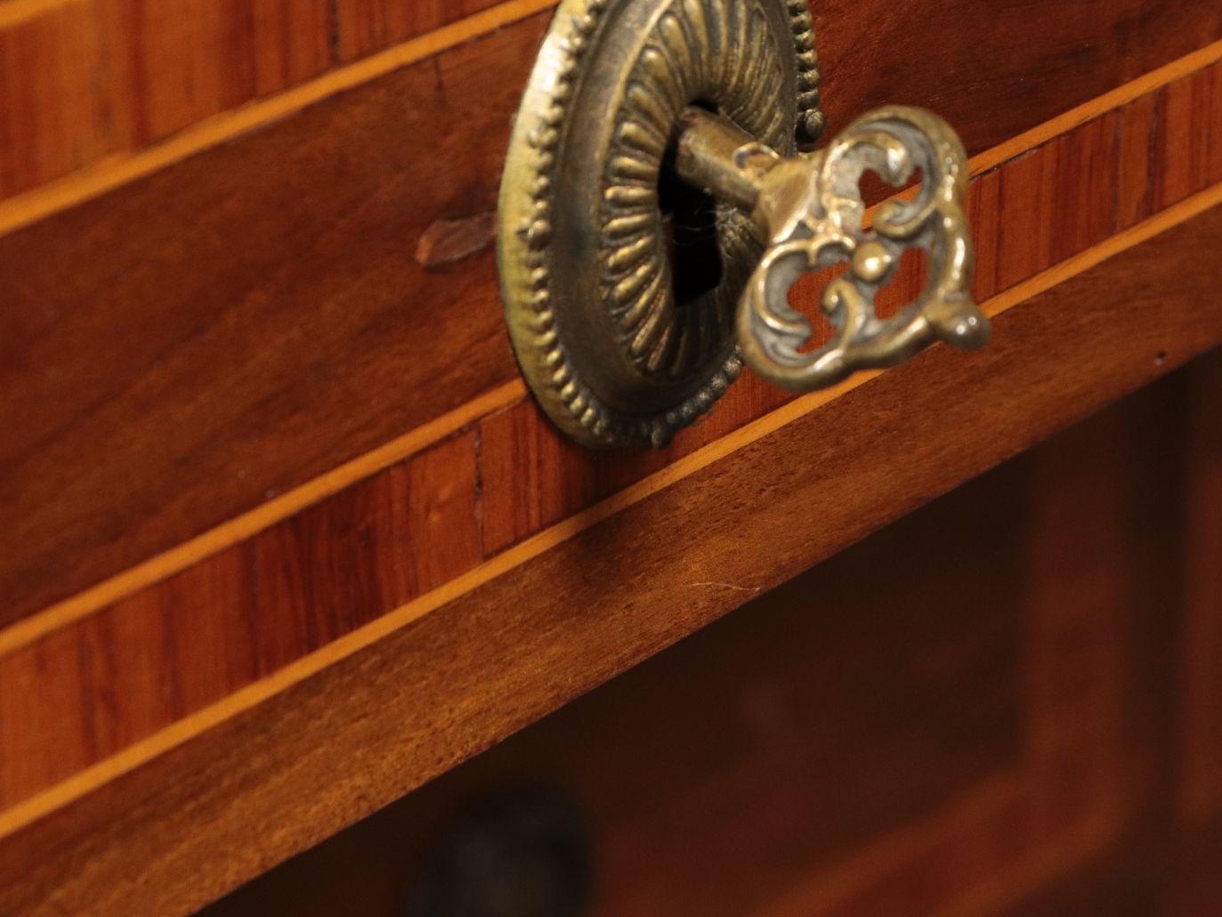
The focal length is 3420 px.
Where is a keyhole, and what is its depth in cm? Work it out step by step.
Position in the image: (689, 235)
Edge pixels: (671, 143), (700, 297)
Size in pixels = sqrt((700 - 671)^2 + (297 - 143)^2) = 157 px
Actual size: about 1.4 cm
Depth = focal length * actual size / size in pixels = 3420 * 1.4 / 157 = 30.5 cm
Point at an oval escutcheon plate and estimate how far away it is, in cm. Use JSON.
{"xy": [609, 166], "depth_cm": 28.3}
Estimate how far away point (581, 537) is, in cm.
30.2
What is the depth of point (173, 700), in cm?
27.5
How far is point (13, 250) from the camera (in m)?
0.25
